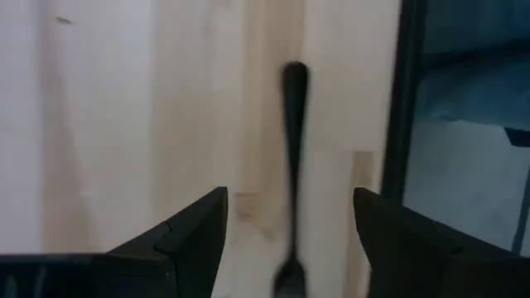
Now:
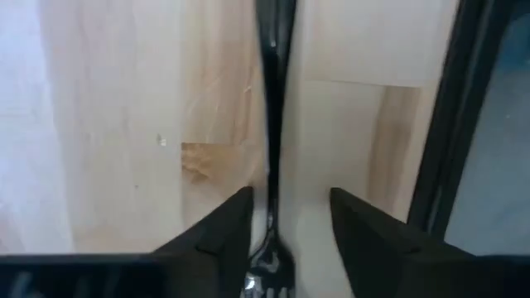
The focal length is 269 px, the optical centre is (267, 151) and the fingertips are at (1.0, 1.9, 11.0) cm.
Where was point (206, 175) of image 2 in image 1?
[250, 214]
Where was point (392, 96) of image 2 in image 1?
[359, 159]
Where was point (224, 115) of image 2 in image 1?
[264, 174]
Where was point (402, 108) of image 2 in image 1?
[366, 166]
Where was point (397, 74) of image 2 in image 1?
[361, 141]
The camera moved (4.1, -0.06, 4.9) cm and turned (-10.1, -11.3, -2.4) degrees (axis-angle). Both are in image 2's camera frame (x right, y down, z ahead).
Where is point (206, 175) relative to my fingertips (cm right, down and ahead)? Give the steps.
Match in image 1: (250, 214)
Lens distortion: small
Corrected for the turn = (250, 214) rotated by (10.1, 11.3, 2.4) degrees = (302, 166)
Shift in x = 302 - 206 = 96 px
Pixels from centre = 302 - 267 = 35 px
Depth = (focal length * move right - pixels from centre * move ahead) / shift = (269 * 4.1 - 35 * 4.9) / 96 = (1102.9 - 171.5) / 96 = 931.4 / 96 = 9.7 cm
Right of the camera = (x - centre x) * depth / focal length = (206 - 267) * 9.7 / 269 = -2.2 cm
Down from the camera = (y - centre y) * depth / focal length = (175 - 151) * 9.7 / 269 = 0.9 cm
From the fingertips = (right, down, depth) - fingertips = (-2.2, 0.9, 9.7) - (1.0, 1.9, 11.0) = (-3.2, -1.0, -1.3) cm
Between the fingers? maybe
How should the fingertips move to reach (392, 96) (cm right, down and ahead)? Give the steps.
Match in image 1: (359, 159)
Lens distortion: small
Corrected for the turn = (359, 159) rotated by (10.1, 11.3, 2.4) degrees = (425, 115)
Shift in x = 425 - 392 = 33 px
Pixels from centre = 425 - 267 = 158 px
Depth = (focal length * move right - pixels from centre * move ahead) / shift = (269 * 4.1 - 158 * 4.9) / 33 = (1102.9 - 774.2) / 33 = 328.7 / 33 = 10.0 cm
Right of the camera = (x - centre x) * depth / focal length = (392 - 267) * 10.0 / 269 = 4.6 cm
Down from the camera = (y - centre y) * depth / focal length = (96 - 151) * 10.0 / 269 = -2.0 cm
From the fingertips = (right, down, depth) - fingertips = (4.6, -2.0, 10.0) - (1.0, 1.9, 11.0) = (3.6, -3.9, -1.0) cm
Between the fingers? no
